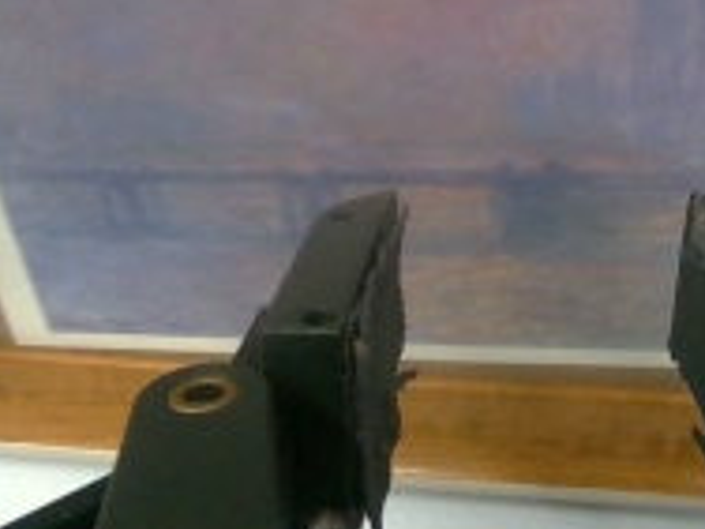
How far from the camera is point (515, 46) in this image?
144mm

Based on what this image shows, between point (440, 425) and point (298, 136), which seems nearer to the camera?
point (298, 136)

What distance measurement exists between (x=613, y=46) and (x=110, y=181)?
0.353 feet

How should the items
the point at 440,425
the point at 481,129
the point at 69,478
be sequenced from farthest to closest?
1. the point at 69,478
2. the point at 440,425
3. the point at 481,129

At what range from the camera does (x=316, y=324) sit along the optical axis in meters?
0.08

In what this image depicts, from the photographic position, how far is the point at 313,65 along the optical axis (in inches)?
6.11

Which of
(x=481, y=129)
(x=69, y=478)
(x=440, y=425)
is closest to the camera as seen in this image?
(x=481, y=129)

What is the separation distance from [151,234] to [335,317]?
11.7cm

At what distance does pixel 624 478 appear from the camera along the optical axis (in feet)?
0.61

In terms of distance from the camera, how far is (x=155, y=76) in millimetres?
164

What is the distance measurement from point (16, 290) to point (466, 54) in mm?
123

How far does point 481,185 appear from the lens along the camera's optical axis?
16.2 cm

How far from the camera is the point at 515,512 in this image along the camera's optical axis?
0.649 ft

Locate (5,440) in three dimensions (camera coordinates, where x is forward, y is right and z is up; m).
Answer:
(0.218, -0.085, -0.044)

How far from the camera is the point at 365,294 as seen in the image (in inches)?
3.31

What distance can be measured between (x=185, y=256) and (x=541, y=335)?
0.08 m

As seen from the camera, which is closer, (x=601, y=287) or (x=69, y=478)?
(x=601, y=287)

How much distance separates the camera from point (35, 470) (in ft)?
0.74

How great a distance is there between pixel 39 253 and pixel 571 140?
0.12 metres

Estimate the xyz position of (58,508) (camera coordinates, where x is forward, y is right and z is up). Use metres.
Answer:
(0.073, -0.024, -0.020)

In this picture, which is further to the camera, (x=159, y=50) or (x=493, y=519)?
(x=493, y=519)

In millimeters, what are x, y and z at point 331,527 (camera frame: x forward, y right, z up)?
(81, -2, -25)
